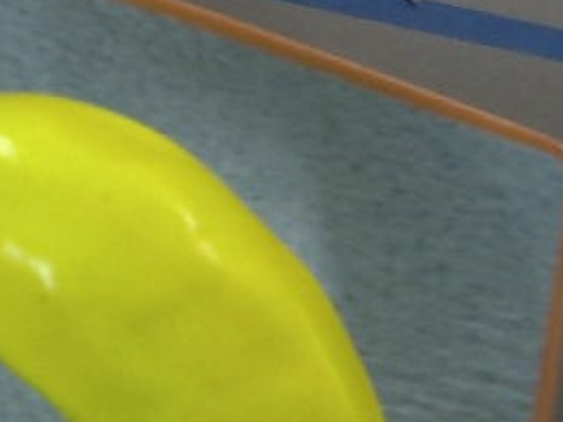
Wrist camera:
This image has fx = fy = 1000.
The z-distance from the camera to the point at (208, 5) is 275 mm.
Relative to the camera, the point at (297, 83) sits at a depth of 222 mm.
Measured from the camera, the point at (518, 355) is 229 mm away.
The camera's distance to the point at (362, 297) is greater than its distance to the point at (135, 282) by 81 mm.
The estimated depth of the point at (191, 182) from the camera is 146 mm.
